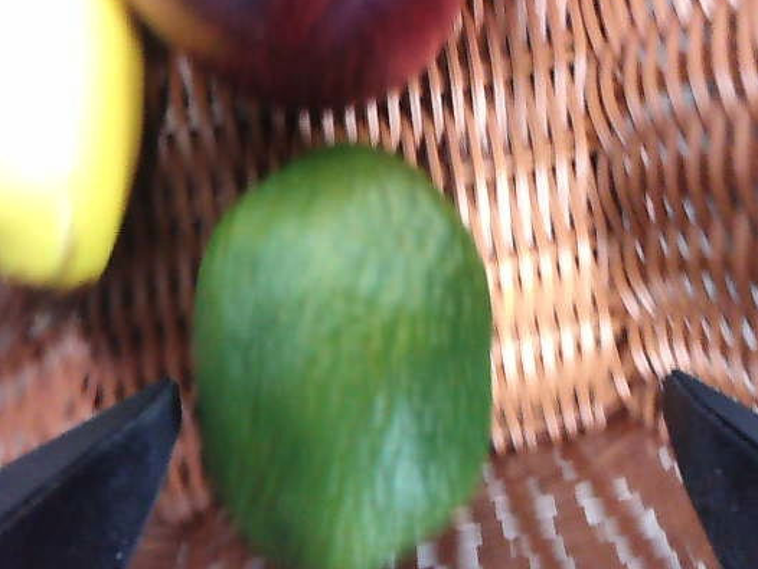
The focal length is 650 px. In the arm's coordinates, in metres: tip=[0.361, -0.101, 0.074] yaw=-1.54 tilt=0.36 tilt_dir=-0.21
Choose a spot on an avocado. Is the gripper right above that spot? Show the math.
Avocado: pixel (342, 357)
Where the gripper would land: (429, 392)
Offset right in the picture: about -0.016 m
Offset up in the picture: about 0.009 m
Picture right, in the arm's axes = (cos(yaw), sin(yaw)) = (cos(-1.54), sin(-1.54)) = (0.031, -1.000)
Picture up, in the arm's axes = (-sin(yaw), cos(yaw)) = (1.000, 0.031)
Move = offset right * picture right + offset up * picture up = -0.016 * (0.031, -1.000) + 0.009 * (1.000, 0.031) = (0.009, 0.016) m
New position = tip + move = (0.361, -0.101) + (0.009, 0.016) = (0.370, -0.085) m
Length of the move = sqrt(0.009^2 + 0.016^2) = 0.018 m
Lined up (within 0.02 m)? 0.018 < 0.02, so yes
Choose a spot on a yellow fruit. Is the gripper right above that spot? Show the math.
Yellow fruit: pixel (39, 104)
Where the gripper would land: (429, 392)
Offset right in the picture: about -0.069 m
Offset up in the picture: about 0.053 m
Picture right, in the arm's axes = (cos(yaw), sin(yaw)) = (cos(-1.54), sin(-1.54)) = (0.031, -1.000)
Picture up, in the arm's axes = (-sin(yaw), cos(yaw)) = (1.000, 0.031)
Move = offset right * picture right + offset up * picture up = -0.069 * (0.031, -1.000) + 0.053 * (1.000, 0.031) = (0.051, 0.071) m
New position = tip + move = (0.361, -0.101) + (0.051, 0.071) = (0.412, -0.030) m
Length of the move = sqrt(0.051^2 + 0.071^2) = 0.087 m
Lined up (within 0.02 m)? 0.087 >= 0.02, so no
